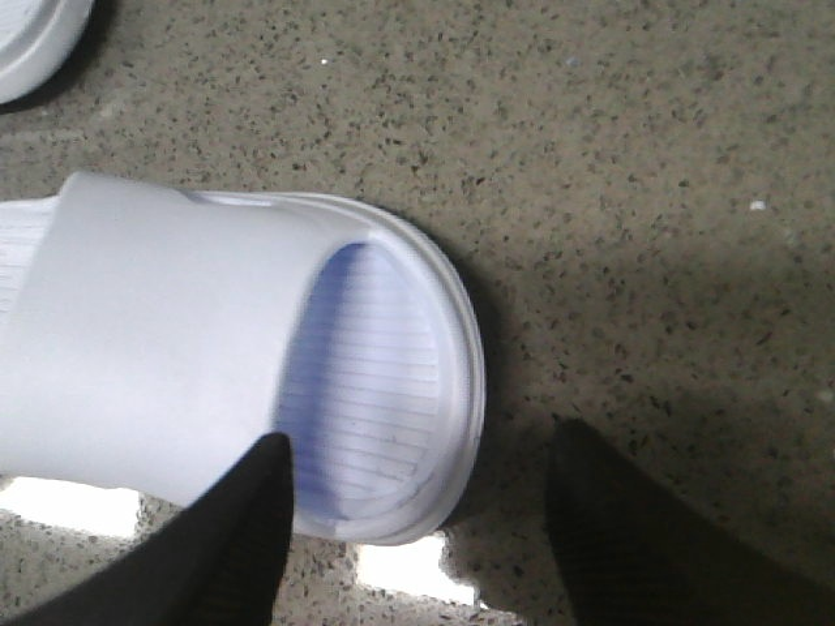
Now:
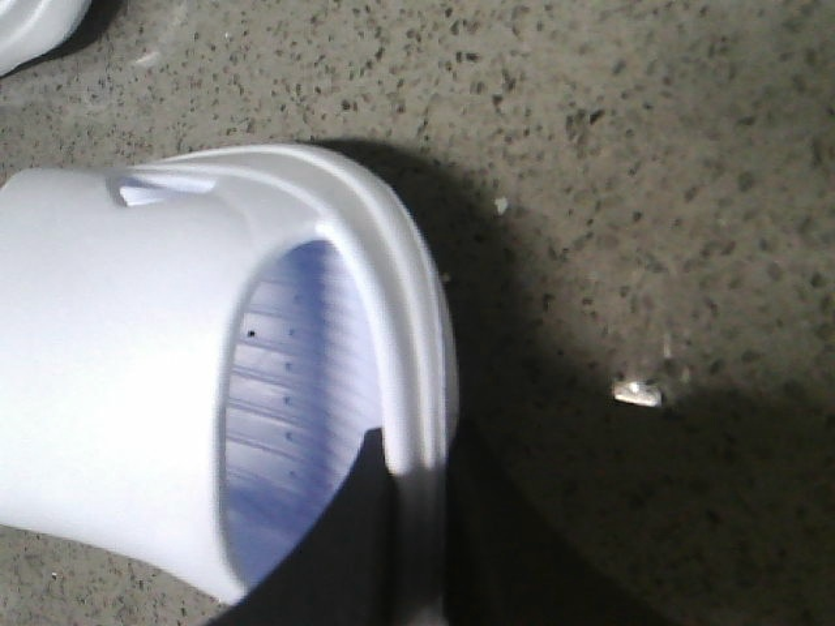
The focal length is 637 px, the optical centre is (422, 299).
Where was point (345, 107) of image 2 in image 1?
[295, 168]
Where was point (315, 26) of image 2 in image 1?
[273, 113]
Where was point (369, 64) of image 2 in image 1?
[318, 141]
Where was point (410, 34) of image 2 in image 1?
[351, 125]
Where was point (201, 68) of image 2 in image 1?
[160, 133]
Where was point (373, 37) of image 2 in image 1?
[322, 124]
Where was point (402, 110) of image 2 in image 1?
[343, 171]
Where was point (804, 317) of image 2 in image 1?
[601, 292]
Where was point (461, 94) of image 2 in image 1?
[389, 164]
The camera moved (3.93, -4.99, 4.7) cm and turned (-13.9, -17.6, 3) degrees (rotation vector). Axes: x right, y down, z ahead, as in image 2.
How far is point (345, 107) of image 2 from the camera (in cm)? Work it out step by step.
Match in image 1: (295, 168)
Lens distortion: small
Corrected for the turn = (295, 168) rotated by (13.9, 17.6, -3) degrees = (480, 0)
Disparity in x = 480 − 345 = 135 px
Pixels from centre = 480 − 422 = 58 px
Depth = (focal length × move right − pixels from centre × move ahead) ÷ disparity = (637 × 3.93 − 58 × 4.7) ÷ 135 = (2503.41 − 272.6) ÷ 135 = 2230.81 ÷ 135 = 16.5 cm
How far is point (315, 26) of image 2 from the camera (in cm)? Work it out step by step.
Match in image 1: (273, 113)
Lens distortion: small
Corrected for the turn = (273, 113) rotated by (13.9, 17.6, -3) degrees = (453, -60)
Disparity in x = 453 − 315 = 138 px
Pixels from centre = 453 − 422 = 31 px
Depth = (focal length × move right − pixels from centre × move ahead) ÷ disparity = (637 × 3.93 − 31 × 4.7) ÷ 138 = (2503.41 − 145.7) ÷ 138 = 2357.71 ÷ 138 = 17.1 cm
